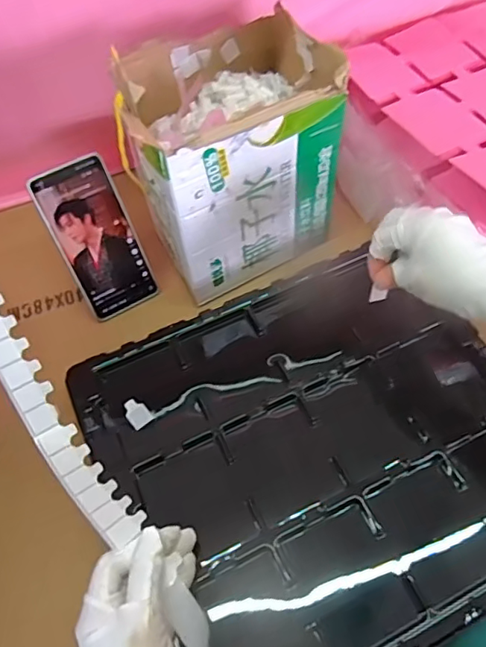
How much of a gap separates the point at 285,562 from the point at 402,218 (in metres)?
0.290

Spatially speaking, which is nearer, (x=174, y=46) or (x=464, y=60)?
(x=174, y=46)

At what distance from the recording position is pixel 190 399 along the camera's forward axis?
0.502 metres

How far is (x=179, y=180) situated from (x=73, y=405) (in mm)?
229

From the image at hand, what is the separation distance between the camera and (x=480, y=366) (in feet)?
1.688

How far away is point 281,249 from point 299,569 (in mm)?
332

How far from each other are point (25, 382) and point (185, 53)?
0.345m

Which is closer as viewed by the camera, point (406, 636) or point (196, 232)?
point (406, 636)

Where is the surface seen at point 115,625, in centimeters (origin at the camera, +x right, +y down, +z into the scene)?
(-7.8, 18.6, 33.8)

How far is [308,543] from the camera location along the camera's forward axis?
0.434 metres

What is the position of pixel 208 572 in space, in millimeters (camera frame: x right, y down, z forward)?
(-27, 193, 423)

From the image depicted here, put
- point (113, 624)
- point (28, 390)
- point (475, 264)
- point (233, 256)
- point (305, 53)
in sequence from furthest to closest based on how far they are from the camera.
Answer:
point (233, 256) → point (305, 53) → point (28, 390) → point (475, 264) → point (113, 624)

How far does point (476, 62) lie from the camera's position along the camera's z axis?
61.7 cm

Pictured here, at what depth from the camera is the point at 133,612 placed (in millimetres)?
337

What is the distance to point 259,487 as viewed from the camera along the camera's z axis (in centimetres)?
47.5

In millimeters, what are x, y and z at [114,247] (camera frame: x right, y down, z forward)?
(-137, -81, 580)

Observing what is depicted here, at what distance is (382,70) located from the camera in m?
0.608

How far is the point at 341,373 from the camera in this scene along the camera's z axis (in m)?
0.509

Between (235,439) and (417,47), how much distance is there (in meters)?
0.501

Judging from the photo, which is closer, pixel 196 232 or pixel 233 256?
pixel 196 232

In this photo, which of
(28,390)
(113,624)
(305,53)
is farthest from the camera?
(305,53)

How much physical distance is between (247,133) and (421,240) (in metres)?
0.174

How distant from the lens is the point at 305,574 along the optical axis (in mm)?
422
